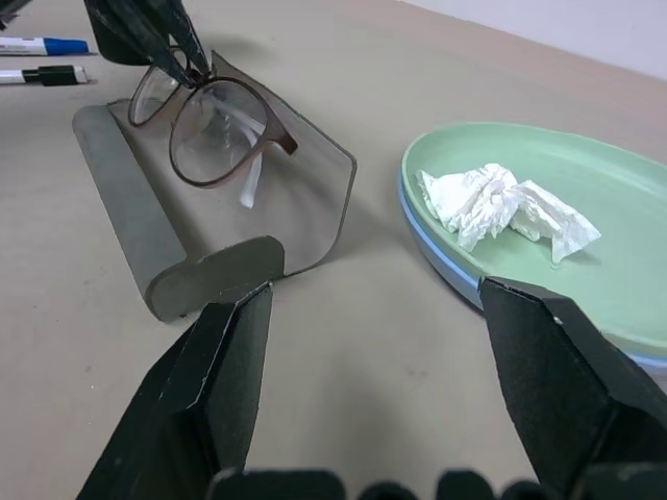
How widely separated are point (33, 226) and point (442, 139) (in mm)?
224

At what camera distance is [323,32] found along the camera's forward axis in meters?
0.499

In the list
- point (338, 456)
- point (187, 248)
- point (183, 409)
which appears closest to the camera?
point (183, 409)

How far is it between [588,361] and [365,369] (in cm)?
10.0

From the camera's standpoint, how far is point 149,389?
0.063 metres

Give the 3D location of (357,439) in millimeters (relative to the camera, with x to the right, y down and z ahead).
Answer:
(10, 63, 136)

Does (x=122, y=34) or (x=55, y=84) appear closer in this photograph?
(x=122, y=34)

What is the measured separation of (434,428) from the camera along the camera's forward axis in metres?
0.142

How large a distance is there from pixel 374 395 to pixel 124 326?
0.099m

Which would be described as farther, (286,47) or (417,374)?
(286,47)

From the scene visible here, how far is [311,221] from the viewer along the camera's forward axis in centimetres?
20.9

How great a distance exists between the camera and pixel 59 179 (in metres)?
0.222

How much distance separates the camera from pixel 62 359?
144mm

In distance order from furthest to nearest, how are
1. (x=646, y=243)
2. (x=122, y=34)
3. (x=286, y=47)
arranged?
(x=286, y=47)
(x=646, y=243)
(x=122, y=34)

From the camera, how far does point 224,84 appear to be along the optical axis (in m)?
0.179

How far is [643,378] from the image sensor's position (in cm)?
6.2

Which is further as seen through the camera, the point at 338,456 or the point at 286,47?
the point at 286,47

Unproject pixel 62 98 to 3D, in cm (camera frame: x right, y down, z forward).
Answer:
(-19.4, -11.2, 29.6)

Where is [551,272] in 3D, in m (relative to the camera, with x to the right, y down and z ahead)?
(0.109, 0.010, 0.198)

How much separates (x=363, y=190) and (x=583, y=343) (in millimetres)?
188

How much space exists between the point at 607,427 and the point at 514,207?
141 millimetres

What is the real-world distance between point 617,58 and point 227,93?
60.2 centimetres

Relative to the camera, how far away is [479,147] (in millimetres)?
266
